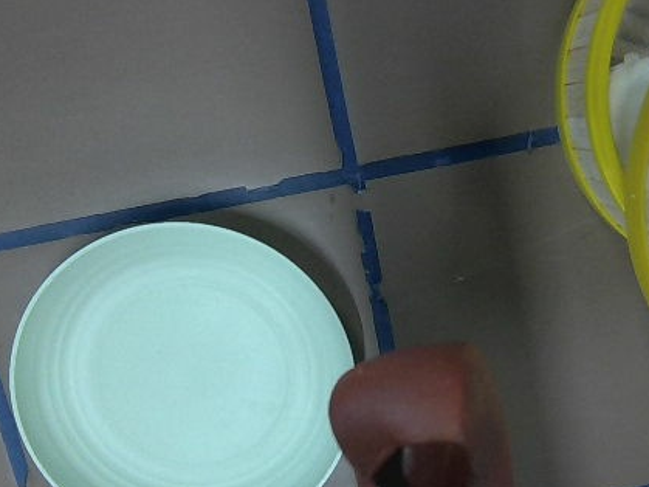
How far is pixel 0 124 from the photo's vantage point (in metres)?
0.42

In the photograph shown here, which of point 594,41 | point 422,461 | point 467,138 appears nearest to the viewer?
point 422,461

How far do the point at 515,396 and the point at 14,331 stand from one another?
31.0cm

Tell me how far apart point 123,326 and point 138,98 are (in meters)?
0.13

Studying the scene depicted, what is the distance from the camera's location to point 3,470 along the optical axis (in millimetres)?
459

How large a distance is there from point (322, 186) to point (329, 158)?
1.7 centimetres

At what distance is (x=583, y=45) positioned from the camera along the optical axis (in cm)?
37.0

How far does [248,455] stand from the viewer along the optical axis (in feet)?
1.46

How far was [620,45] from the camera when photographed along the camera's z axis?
37.9 cm

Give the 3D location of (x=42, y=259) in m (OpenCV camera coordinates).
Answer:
(-0.166, 0.010, 0.435)

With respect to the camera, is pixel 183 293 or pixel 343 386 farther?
pixel 183 293

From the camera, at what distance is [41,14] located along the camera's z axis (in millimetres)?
412

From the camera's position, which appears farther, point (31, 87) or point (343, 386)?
point (31, 87)

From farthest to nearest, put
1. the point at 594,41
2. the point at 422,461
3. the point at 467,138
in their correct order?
1. the point at 467,138
2. the point at 594,41
3. the point at 422,461

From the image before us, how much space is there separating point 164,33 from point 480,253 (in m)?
0.22

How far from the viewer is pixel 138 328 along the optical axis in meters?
0.43

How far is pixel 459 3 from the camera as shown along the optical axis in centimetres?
40.5

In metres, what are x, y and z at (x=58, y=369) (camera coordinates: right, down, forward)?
(-0.158, 0.075, 0.434)

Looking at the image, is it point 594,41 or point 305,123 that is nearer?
point 594,41

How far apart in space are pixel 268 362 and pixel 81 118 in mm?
177

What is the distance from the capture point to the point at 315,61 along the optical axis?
41.2cm

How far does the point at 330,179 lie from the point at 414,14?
0.338 feet

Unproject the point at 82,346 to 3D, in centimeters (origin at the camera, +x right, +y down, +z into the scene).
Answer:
(-14.4, 6.2, 43.6)
